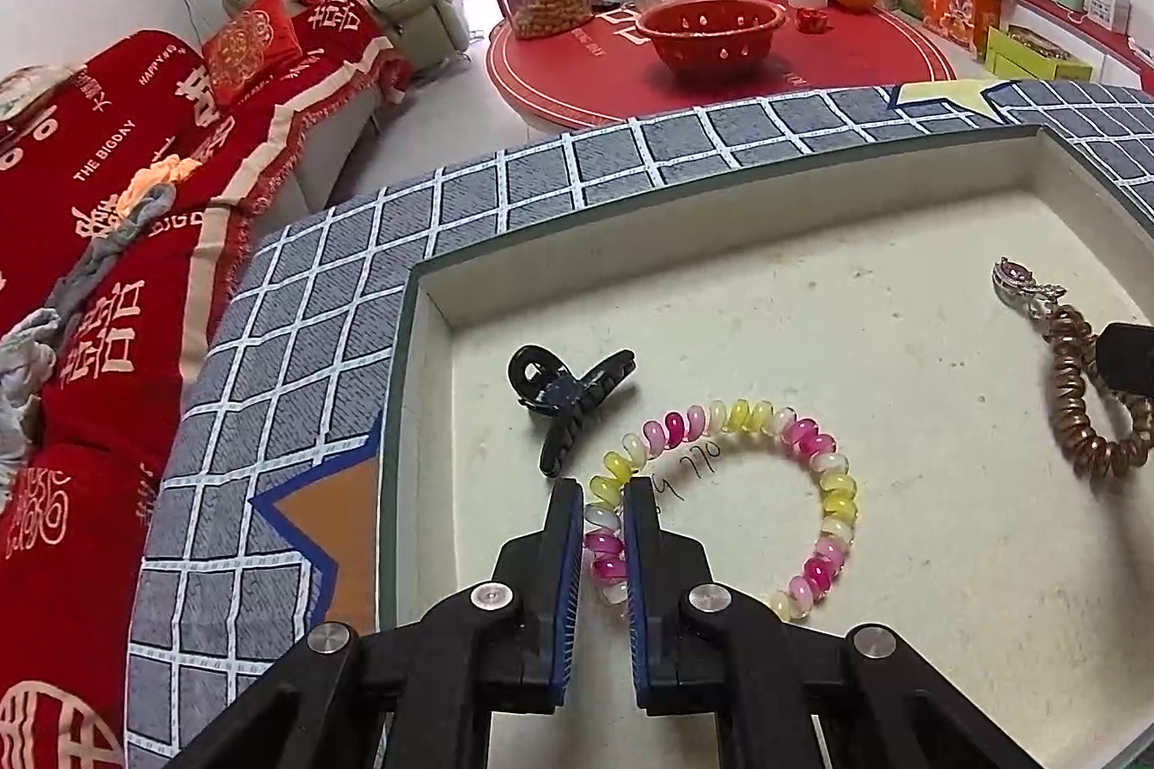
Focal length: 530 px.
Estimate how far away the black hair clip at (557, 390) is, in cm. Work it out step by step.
True size ~ 2.8 cm
Edge pixels: (512, 358), (589, 414)
Apparent size = sqrt((589 - 512)**2 + (414 - 358)**2) = 95 px
Distance from the camera = focal length * true size / apparent size = 530 * 2.8 / 95 = 15.6 cm
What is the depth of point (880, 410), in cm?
14.3
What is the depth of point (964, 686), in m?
0.090
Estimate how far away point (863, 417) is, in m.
0.143
